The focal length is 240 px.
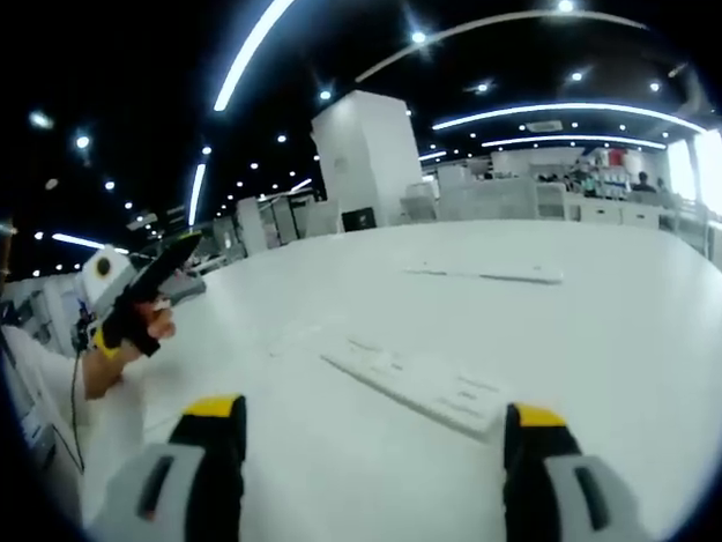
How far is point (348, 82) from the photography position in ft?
8.269

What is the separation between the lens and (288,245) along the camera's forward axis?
1.621m

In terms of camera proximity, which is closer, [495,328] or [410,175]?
[495,328]

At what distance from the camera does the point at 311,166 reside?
193.84 inches

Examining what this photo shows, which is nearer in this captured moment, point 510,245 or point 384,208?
point 510,245

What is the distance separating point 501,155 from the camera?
4.670m

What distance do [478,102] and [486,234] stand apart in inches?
172.84

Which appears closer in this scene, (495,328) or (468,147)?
(495,328)

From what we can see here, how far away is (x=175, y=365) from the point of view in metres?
0.242

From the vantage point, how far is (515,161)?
4470mm

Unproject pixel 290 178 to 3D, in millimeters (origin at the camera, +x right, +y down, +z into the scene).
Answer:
(-1670, -2197, 5288)

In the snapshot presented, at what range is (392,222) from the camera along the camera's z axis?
276.9 centimetres

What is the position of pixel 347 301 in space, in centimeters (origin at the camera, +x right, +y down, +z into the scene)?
(-1.9, 4.2, 33.7)

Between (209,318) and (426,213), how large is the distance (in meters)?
2.219

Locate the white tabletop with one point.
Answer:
(618, 341)

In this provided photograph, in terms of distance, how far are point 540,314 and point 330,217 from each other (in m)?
1.772

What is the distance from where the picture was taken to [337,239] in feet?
3.740

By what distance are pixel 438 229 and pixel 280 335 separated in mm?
686
